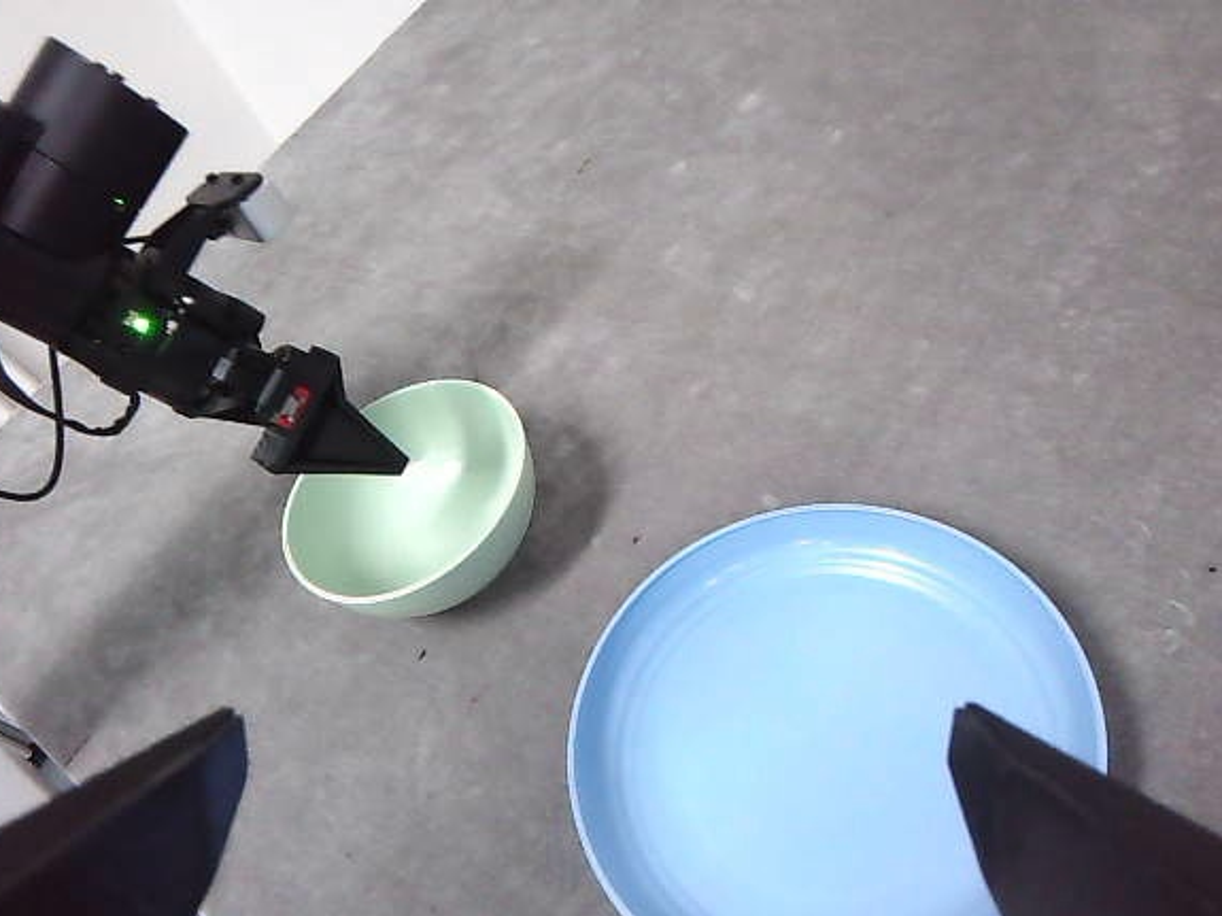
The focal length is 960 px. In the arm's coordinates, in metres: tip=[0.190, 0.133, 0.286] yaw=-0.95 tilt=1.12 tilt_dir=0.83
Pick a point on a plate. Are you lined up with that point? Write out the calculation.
Plate: pixel (836, 744)
Where the gripper would land if lowered vertically: below the image
Offset right in the image ≈ -0.003 m
Offset up in the image ≈ 0.116 m
Image right, in the arm's axes = (cos(yaw), sin(yaw)) = (cos(-0.95), sin(-0.95)) = (0.582, -0.813)
Image up, in the arm's axes = (-sin(yaw), cos(yaw)) = (0.813, 0.582)
Move = offset right × image right + offset up × image up = -0.003 × (0.582, -0.813) + 0.116 × (0.813, 0.582) = (0.093, 0.070) m
New position = tip + move = (0.190, 0.133) + (0.093, 0.070) = (0.283, 0.203) m
Length of the move = √(0.093² + 0.070²) = 0.116 m
Lined up (within 0.02 m)? 0.116 ≥ 0.02, so no
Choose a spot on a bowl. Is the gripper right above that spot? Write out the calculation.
Bowl: pixel (421, 511)
Where the gripper would land if lowered vertically: below the image
Offset right in the image ≈ -0.201 m
Offset up in the image ≈ 0.283 m
Image right, in the arm's axes = (cos(yaw), sin(yaw)) = (cos(-0.95), sin(-0.95)) = (0.582, -0.813)
Image up, in the arm's axes = (-sin(yaw), cos(yaw)) = (0.813, 0.582)
Move = offset right × image right + offset up × image up = -0.201 × (0.582, -0.813) + 0.283 × (0.813, 0.582) = (0.113, 0.328) m
New position = tip + move = (0.190, 0.133) + (0.113, 0.328) = (0.303, 0.461) m
Length of the move = √(0.113² + 0.328²) = 0.347 m
Lined up (within 0.02 m)? 0.347 ≥ 0.02, so no
